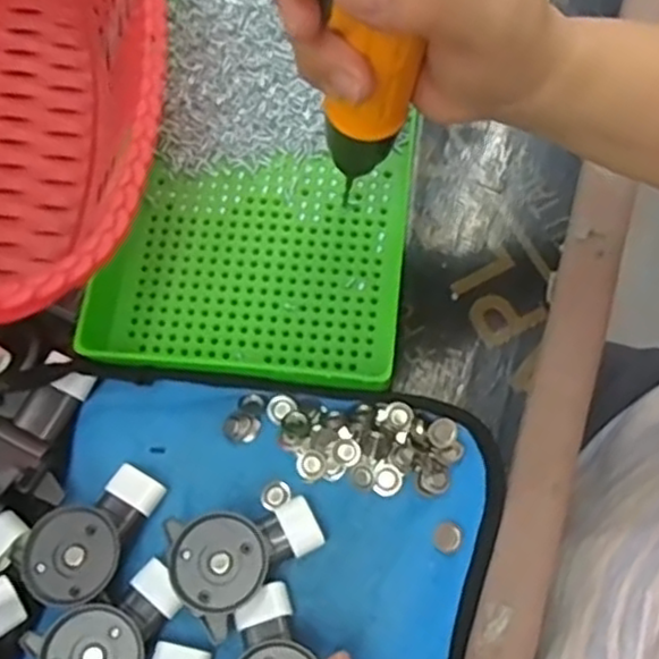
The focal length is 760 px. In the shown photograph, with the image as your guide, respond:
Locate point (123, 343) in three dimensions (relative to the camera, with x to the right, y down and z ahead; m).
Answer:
(-0.101, 0.007, 0.384)

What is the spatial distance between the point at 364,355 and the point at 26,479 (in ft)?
0.54

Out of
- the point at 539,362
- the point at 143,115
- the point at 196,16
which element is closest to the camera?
the point at 143,115

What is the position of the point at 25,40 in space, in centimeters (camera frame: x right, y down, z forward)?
(-16.2, -15.5, 42.6)

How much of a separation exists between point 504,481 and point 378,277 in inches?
4.62

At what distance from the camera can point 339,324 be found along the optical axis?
377 millimetres

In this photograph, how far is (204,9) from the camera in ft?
1.38

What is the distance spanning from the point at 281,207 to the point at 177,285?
0.219 feet

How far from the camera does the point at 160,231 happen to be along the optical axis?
0.40 metres

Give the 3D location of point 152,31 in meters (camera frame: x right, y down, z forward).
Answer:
(-0.080, -0.136, 0.358)

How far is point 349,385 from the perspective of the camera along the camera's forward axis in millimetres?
366

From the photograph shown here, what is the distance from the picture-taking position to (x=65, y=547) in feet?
1.13

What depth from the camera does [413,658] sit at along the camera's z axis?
33.3cm

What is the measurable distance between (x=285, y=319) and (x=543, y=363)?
0.13 meters

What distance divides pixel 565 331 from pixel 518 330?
2.3cm

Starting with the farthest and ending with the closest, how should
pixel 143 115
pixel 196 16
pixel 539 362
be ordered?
pixel 196 16
pixel 539 362
pixel 143 115

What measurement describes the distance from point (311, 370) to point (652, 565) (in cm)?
17.8

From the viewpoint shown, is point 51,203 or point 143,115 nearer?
point 143,115

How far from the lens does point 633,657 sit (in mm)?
310

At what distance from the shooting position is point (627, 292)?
1.10 metres

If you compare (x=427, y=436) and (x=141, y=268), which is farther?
(x=141, y=268)

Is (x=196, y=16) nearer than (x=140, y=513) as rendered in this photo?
No

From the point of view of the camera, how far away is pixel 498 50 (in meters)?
0.23
